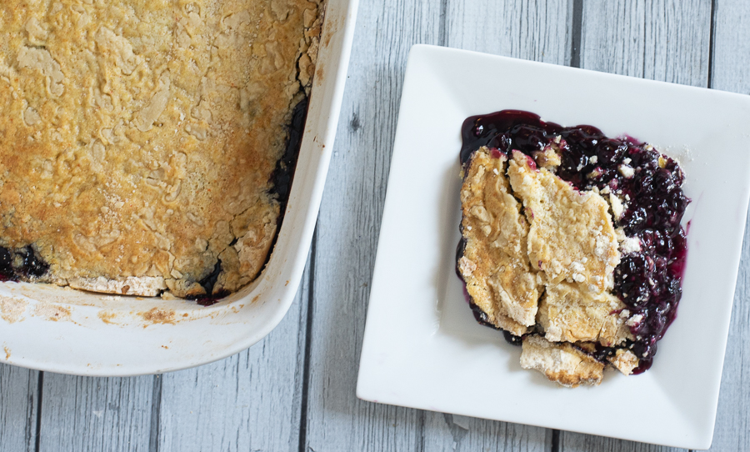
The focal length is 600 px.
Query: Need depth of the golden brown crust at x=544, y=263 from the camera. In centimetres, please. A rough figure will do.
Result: 30 centimetres.
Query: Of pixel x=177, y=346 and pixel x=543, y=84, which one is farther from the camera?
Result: Pixel x=543, y=84.
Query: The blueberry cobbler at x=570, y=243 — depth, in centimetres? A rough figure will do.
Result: 30 centimetres.
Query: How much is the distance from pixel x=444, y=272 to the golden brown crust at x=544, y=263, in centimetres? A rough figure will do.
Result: 5 centimetres.
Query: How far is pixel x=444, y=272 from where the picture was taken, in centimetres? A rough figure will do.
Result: 32 centimetres.
